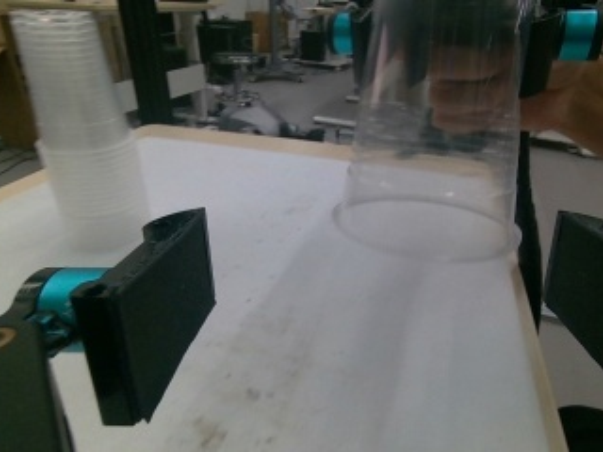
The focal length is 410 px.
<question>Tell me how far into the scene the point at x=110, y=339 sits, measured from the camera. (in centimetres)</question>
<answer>About 6.7 cm from the camera.</answer>
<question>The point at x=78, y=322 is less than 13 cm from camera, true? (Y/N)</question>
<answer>Y.</answer>
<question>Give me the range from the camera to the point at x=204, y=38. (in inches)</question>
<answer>It's roughly 130.9 in from the lens.</answer>
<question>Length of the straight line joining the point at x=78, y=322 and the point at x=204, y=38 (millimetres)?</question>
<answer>It comes to 3662 mm.</answer>
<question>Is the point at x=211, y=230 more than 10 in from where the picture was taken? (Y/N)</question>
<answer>Y.</answer>
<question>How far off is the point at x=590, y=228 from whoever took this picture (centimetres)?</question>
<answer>About 8.3 cm.</answer>
